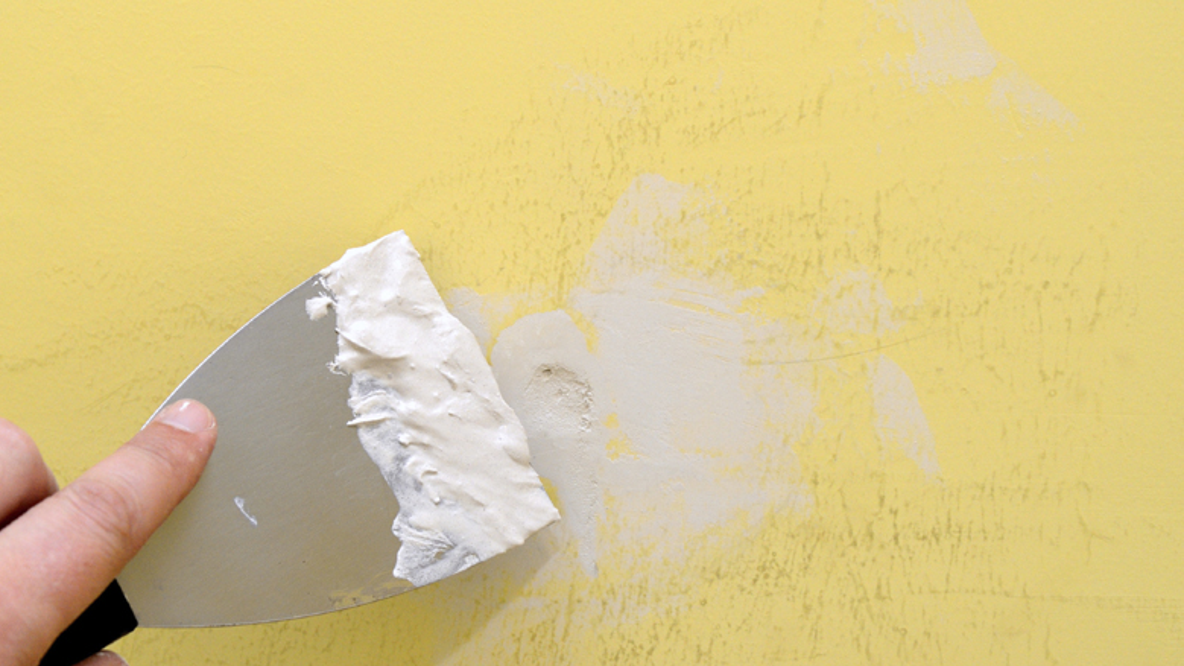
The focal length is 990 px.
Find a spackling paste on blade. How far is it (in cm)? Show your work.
Pixel: (430, 414)
Edge pixels: (360, 247), (488, 557)
Apparent size = sqrt((488 - 360)^2 + (557 - 247)^2) = 335 px
Physical size ≈ 9.6 cm
Distance = focal length * physical size / apparent size = 990 * 9.6 / 335 = 28.4 cm
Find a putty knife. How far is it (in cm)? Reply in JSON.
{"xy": [259, 497], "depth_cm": 27.8}
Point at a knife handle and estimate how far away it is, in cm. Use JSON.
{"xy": [85, 634], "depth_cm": 25.9}
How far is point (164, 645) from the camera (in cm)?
31.6
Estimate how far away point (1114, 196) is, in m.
0.30
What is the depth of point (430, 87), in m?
0.31
